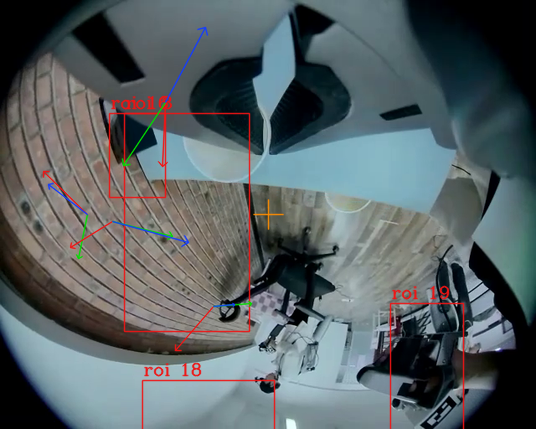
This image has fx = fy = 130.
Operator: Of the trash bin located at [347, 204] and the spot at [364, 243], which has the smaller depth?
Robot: The trash bin located at [347, 204]
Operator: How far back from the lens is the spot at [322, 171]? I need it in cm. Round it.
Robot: 18 cm
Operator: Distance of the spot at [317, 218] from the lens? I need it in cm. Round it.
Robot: 113 cm
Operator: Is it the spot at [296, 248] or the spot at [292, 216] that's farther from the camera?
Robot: The spot at [296, 248]
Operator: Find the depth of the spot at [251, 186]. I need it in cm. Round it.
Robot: 119 cm
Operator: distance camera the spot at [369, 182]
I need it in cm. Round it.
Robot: 16 cm
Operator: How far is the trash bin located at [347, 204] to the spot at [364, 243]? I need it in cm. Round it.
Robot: 68 cm
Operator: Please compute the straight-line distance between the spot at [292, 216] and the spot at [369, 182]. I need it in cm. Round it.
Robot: 108 cm
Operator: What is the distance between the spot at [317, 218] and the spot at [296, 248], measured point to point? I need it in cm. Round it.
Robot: 53 cm
